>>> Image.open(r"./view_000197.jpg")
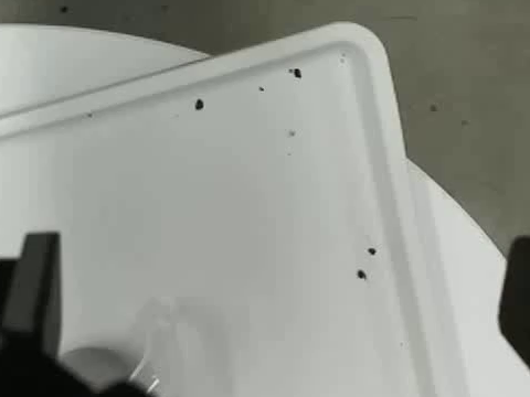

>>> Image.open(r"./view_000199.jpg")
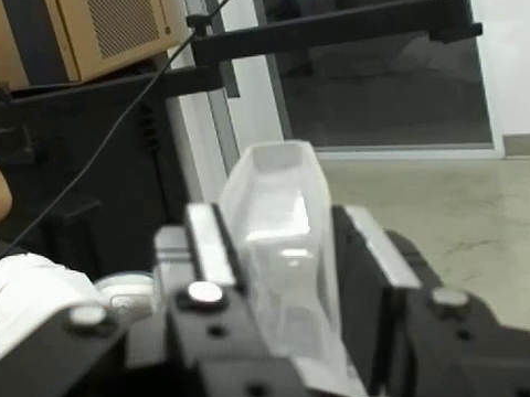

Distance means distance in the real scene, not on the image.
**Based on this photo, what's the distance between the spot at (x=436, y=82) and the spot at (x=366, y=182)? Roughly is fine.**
19 inches

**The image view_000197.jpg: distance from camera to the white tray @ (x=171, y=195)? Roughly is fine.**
21 inches

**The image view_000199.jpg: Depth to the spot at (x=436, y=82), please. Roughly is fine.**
136 inches

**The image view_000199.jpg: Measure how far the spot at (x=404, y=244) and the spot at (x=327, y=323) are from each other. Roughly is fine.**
1 inch

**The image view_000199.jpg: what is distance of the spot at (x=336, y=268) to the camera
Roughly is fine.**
7 inches

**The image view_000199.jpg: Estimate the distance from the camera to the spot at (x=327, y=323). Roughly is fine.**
6 inches

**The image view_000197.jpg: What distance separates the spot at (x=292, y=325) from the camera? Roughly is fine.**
23 inches

